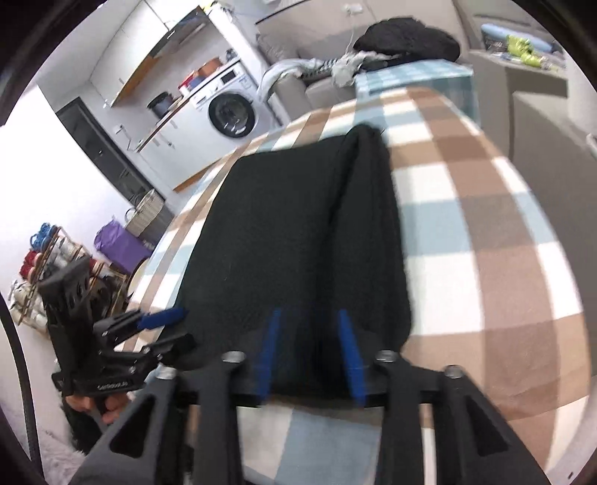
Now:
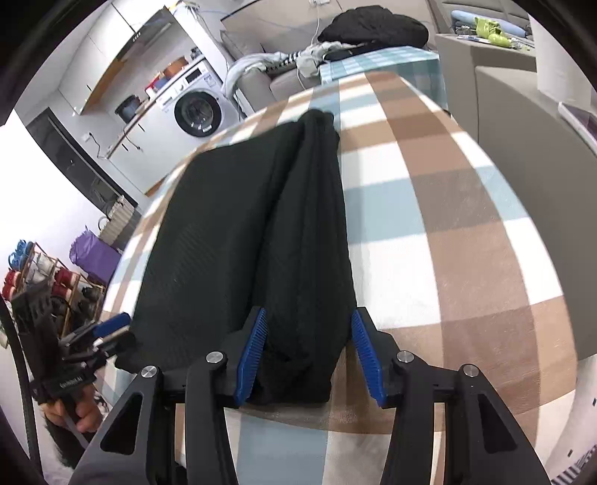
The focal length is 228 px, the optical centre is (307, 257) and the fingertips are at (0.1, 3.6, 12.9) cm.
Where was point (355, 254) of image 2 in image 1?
[410, 266]
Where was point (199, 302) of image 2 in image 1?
[253, 303]
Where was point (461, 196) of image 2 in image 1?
[502, 218]
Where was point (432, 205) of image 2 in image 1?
[478, 225]
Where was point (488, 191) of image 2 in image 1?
[525, 216]
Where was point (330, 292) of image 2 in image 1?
[390, 299]
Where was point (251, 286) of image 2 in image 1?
[317, 288]
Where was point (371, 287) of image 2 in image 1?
[424, 296]
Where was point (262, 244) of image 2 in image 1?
[322, 251]
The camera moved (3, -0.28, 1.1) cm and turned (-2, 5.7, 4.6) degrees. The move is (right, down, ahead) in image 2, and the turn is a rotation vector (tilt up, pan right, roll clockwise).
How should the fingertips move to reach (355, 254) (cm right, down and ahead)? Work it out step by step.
Same point in image 1: (410, 266)
Lens distortion: too large to triangulate
Estimated depth ≈ 16.1 cm
Right of the camera = (x − centre x) × depth / focal length = (355 − 307) × 16.1 / 228 = 3.4 cm
Down from the camera = (y − centre y) × depth / focal length = (254 − 257) × 16.1 / 228 = -0.2 cm
Offset = (right, down, depth) − fingertips = (3.4, -0.2, 16.1) − (0.1, 3.6, 12.9) = (3.3, -3.8, 3.2) cm
Between the fingers? no
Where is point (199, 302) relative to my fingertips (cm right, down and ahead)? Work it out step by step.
Same point in image 1: (253, 303)
Lens distortion: too large to triangulate
Estimated depth ≈ 17.4 cm
Right of the camera ≈ -9.1 cm
Down from the camera ≈ 3.7 cm
Offset = (right, down, depth) − fingertips = (-9.1, 3.7, 17.4) − (0.1, 3.6, 12.9) = (-9.2, 0.1, 4.5) cm
Between the fingers? no
